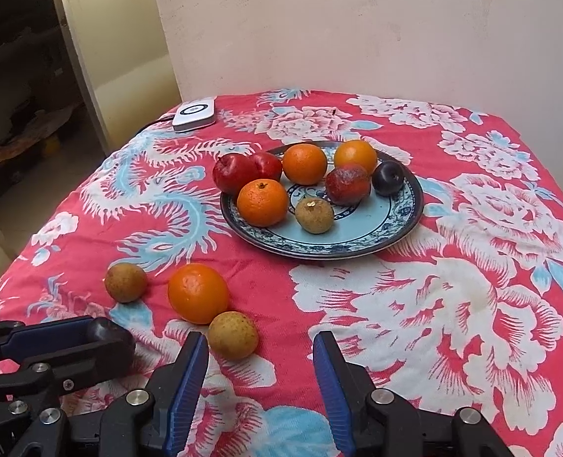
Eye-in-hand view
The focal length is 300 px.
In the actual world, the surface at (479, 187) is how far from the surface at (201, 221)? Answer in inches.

Around 9.6 inches.

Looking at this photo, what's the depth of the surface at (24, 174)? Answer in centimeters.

Roughly 199.9 centimeters.

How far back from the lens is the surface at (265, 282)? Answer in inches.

6.8 inches, roughly.

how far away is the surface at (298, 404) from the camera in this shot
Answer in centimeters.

Depth: 11.8 centimeters.

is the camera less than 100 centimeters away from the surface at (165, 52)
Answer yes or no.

No.

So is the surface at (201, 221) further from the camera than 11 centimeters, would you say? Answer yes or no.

Yes.

